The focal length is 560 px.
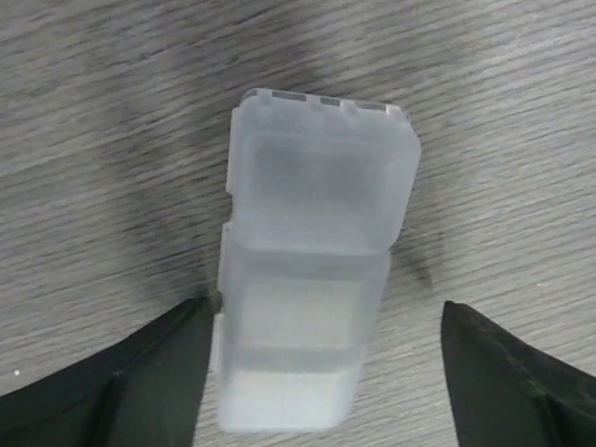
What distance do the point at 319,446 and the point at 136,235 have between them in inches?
3.86

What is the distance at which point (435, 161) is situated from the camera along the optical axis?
5.31 inches

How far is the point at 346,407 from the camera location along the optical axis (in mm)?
153

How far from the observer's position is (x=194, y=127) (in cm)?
12.6

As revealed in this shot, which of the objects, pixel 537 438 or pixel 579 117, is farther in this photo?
pixel 579 117

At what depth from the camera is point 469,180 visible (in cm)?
13.8

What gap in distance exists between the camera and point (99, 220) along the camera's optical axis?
13.6 cm

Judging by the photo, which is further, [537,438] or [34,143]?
[34,143]

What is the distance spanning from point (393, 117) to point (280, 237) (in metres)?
0.035

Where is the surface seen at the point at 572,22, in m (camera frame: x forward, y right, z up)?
(0.120, 0.060, 0.044)

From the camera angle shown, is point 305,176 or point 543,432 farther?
point 305,176

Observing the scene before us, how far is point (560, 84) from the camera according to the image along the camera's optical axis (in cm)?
12.7

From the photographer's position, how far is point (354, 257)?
0.127 m

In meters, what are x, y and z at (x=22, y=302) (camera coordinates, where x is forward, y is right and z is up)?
(0.146, -0.070, -0.020)

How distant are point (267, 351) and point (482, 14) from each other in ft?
0.298

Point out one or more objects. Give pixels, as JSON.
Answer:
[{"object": "little clear box", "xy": [316, 229]}]

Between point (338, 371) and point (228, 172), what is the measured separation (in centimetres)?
5.8

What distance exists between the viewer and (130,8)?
0.113 metres
